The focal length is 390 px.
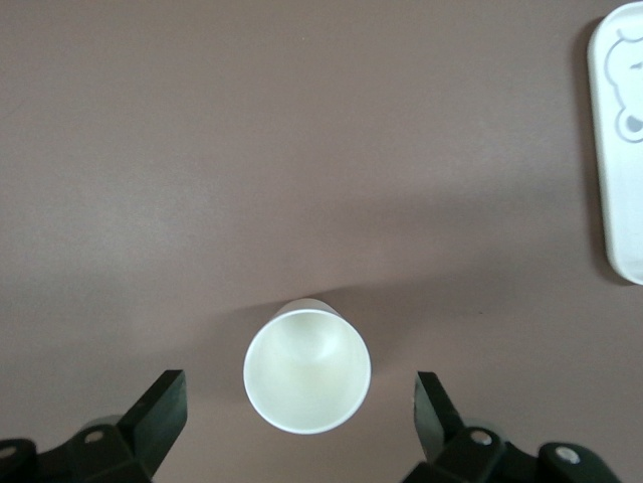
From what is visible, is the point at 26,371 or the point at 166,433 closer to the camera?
the point at 166,433

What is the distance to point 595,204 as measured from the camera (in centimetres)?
32.0

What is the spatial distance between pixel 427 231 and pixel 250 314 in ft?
0.516

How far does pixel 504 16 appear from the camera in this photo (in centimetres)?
30.5

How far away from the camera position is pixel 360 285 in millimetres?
316

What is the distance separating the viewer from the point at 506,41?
307mm

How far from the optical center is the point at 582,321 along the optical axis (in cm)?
32.7

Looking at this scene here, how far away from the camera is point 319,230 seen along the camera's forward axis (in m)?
0.311

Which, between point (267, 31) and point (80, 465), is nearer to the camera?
point (80, 465)

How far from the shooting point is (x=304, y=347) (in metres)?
0.315

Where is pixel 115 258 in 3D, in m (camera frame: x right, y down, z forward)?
(-0.165, 0.010, 0.304)

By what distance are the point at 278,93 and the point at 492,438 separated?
0.273 metres

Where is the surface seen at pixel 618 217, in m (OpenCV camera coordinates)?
(0.242, -0.023, 0.318)

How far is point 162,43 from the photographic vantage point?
0.294 metres

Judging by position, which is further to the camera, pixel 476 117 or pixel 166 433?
pixel 476 117

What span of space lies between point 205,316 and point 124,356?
0.073 meters

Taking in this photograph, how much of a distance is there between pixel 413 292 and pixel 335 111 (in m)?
0.157
